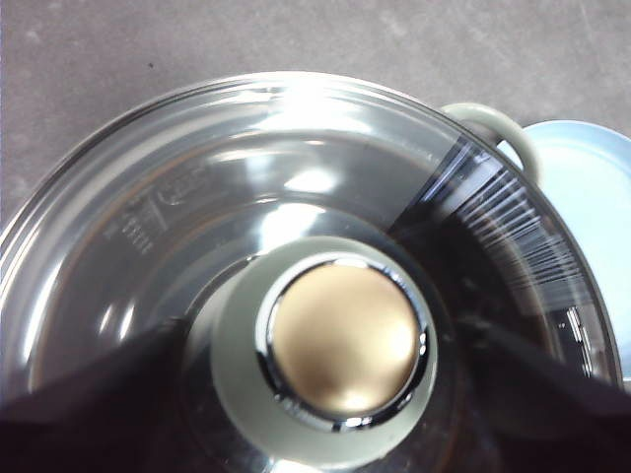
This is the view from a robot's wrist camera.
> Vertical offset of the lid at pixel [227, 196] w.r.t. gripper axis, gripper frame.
It's 0.8 in up.
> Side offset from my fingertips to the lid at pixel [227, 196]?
It's 1.6 in to the left.
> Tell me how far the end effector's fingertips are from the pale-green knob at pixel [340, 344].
About 1.2 in from the pale-green knob at pixel [340, 344].
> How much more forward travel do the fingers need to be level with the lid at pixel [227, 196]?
Something like 3.0 in.
